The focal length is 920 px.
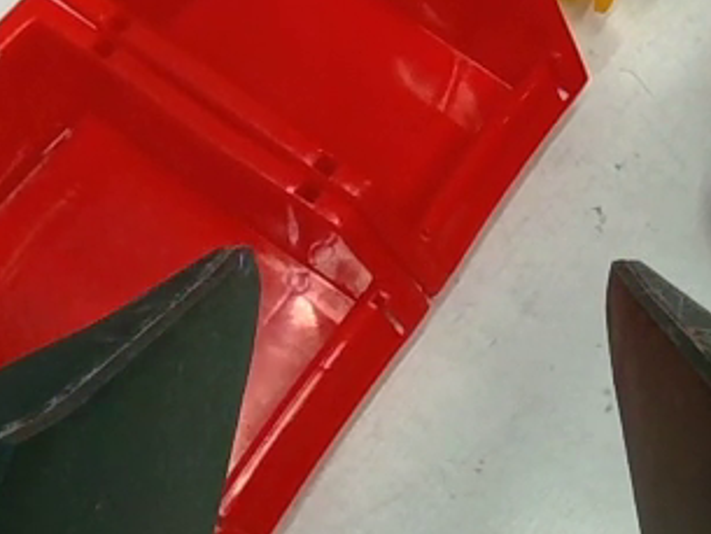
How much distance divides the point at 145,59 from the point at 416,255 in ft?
0.389

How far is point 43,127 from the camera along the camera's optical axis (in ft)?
1.223

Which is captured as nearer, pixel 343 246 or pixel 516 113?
pixel 343 246

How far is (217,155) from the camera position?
0.326 m

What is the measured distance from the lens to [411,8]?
403 mm

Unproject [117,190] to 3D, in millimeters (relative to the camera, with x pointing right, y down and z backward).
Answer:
(-97, -33, -390)

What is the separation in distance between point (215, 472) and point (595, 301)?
0.285m

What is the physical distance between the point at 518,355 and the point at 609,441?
0.051 meters

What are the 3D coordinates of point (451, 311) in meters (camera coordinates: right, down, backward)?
(0.041, 0.018, -0.387)

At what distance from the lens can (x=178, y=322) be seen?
116mm

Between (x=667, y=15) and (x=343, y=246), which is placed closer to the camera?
(x=343, y=246)

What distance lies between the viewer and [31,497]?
0.081 m

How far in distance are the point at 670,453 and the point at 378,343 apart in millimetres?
244

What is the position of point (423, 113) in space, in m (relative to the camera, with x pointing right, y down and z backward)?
(0.030, -0.069, -0.404)

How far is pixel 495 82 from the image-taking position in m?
0.408

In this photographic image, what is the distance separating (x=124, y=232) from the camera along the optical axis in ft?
1.268

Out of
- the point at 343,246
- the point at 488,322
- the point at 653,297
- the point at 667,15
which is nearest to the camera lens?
the point at 653,297

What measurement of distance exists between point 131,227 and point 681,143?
24.6cm

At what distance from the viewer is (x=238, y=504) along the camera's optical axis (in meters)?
0.322

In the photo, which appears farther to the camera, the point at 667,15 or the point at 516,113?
the point at 667,15

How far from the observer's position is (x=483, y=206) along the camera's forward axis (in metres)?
0.360

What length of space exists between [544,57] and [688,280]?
119 millimetres

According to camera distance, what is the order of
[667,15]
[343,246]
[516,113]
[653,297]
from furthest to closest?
[667,15] > [516,113] > [343,246] > [653,297]
